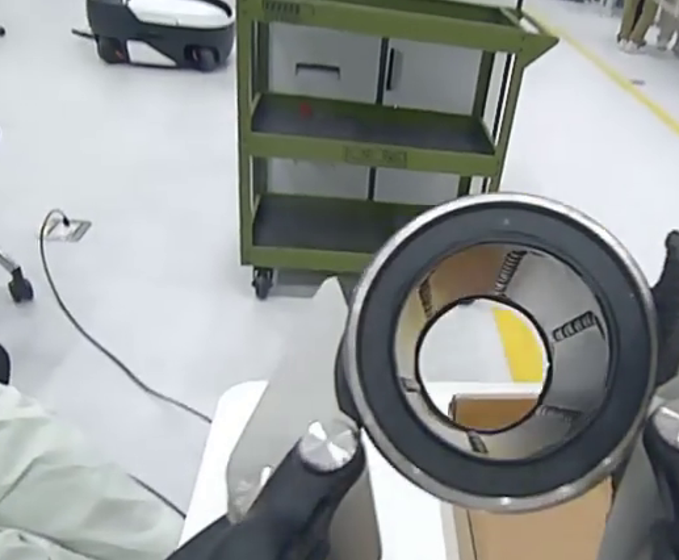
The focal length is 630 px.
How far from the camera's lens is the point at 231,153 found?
2.587 meters

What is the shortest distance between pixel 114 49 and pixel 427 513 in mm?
3268

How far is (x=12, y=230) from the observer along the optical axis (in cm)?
201.1

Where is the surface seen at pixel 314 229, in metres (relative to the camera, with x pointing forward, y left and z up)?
(1.849, 0.082, 0.145)

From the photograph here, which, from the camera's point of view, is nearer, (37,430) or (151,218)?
(37,430)

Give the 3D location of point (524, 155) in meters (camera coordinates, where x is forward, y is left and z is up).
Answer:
(2.804, -0.813, 0.576)

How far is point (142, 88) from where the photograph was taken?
10.139ft

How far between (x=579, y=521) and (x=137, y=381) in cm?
120.0

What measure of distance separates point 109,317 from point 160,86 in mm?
1778

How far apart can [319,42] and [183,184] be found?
83.0 cm

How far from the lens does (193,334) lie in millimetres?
1654

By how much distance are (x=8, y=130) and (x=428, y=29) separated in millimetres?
1849

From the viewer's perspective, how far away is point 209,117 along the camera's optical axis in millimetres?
2868

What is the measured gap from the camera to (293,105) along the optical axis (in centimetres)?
172.7

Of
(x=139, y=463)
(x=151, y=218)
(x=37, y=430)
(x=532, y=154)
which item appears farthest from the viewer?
(x=532, y=154)

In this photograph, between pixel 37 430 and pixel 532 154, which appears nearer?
pixel 37 430

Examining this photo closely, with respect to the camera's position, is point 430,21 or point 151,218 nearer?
point 430,21

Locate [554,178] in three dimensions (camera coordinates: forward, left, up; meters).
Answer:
(2.598, -0.889, 0.443)

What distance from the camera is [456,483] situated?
3.92 inches

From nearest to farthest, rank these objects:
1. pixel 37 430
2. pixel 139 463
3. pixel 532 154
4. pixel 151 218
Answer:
pixel 37 430
pixel 139 463
pixel 151 218
pixel 532 154

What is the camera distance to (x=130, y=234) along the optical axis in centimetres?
202.7

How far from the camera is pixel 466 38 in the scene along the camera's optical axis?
1.385 meters

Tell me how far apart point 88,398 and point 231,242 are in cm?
70.0
